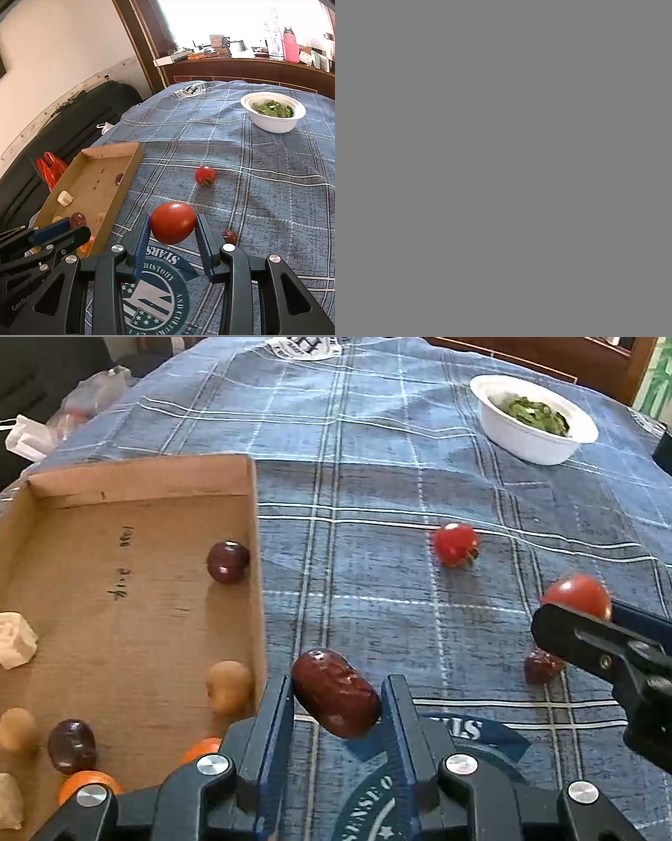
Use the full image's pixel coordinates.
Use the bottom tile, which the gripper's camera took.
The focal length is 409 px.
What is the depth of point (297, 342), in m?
0.522
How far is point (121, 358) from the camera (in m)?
1.128
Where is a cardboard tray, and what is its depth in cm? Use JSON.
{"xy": [125, 612], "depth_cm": 23.6}
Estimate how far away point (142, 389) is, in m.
0.418
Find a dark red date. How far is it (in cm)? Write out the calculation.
Location: (336, 695)
Edges: (298, 657), (370, 729)
Size in pixels = sqrt((370 - 298)**2 + (729 - 657)**2) = 102 px
True size ~ 3.1 cm
Depth = focal length * true size / size in pixels = 409 * 3.1 / 102 = 12.4 cm
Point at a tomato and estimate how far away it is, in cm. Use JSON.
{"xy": [578, 596], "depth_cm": 13.9}
